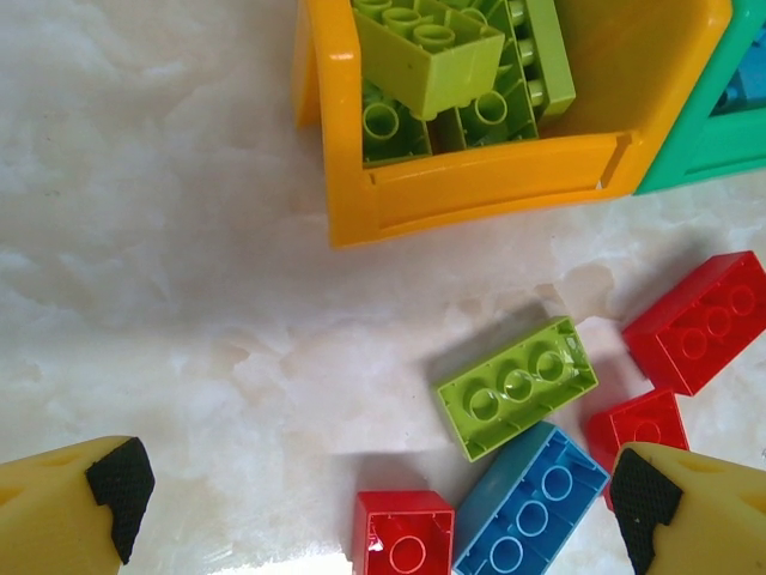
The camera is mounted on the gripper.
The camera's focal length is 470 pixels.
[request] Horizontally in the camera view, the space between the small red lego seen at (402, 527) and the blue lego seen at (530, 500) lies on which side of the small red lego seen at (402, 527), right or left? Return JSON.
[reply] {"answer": "right"}
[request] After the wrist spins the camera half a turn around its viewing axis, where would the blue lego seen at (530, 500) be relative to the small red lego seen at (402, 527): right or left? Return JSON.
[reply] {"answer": "left"}
